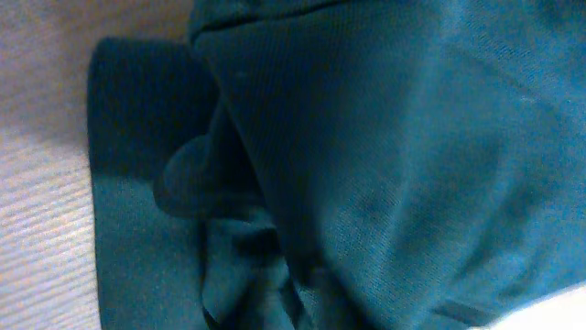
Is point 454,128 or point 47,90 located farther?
point 454,128

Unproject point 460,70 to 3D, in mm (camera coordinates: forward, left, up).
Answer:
(132, -74, 43)

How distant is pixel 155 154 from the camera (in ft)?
0.36

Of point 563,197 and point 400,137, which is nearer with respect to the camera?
point 400,137

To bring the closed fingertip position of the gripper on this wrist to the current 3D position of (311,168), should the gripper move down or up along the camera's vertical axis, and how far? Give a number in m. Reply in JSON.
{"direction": "up", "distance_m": 0.033}

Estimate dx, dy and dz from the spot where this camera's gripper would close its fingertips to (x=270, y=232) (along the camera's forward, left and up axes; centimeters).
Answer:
(3.7, 1.0, 0.4)

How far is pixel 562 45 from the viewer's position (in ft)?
0.44

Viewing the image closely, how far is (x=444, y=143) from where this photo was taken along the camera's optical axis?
5.69 inches

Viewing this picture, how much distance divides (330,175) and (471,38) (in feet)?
0.28

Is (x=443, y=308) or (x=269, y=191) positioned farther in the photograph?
(x=443, y=308)

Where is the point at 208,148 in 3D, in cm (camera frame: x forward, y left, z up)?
(10.9, 3.2, 0.6)

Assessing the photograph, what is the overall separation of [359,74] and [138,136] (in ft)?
0.28

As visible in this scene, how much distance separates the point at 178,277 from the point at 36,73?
0.302ft

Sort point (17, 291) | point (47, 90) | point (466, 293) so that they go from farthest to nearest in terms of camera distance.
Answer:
point (466, 293), point (17, 291), point (47, 90)

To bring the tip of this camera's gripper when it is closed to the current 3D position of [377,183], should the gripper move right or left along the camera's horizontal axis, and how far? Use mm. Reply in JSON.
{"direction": "right", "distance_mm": 37}

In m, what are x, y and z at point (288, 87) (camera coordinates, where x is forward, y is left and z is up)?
(0.106, 0.002, 0.028)

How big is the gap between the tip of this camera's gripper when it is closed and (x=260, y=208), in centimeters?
3.2

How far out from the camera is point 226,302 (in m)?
0.14

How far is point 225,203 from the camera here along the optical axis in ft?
0.38

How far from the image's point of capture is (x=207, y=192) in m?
0.11

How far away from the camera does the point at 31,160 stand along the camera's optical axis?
102mm

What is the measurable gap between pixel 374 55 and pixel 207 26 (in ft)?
0.20

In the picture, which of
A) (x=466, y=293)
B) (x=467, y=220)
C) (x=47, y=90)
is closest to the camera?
(x=47, y=90)

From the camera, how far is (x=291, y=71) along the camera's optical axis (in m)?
0.10

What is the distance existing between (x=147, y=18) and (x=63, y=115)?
0.143ft

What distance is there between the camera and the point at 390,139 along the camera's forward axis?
12.9 centimetres

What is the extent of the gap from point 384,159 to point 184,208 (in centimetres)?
8.5
